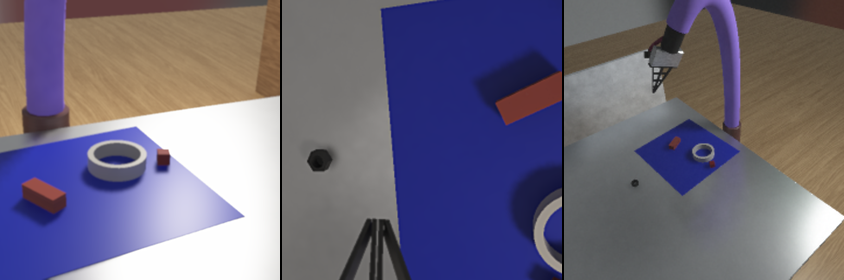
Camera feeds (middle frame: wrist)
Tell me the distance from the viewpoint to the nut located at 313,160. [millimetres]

456

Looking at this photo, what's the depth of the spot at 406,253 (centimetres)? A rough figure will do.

46

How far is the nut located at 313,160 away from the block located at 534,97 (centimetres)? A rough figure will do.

27

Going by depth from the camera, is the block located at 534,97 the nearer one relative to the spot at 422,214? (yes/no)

yes

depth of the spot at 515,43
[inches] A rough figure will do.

15

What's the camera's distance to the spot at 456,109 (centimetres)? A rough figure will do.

41

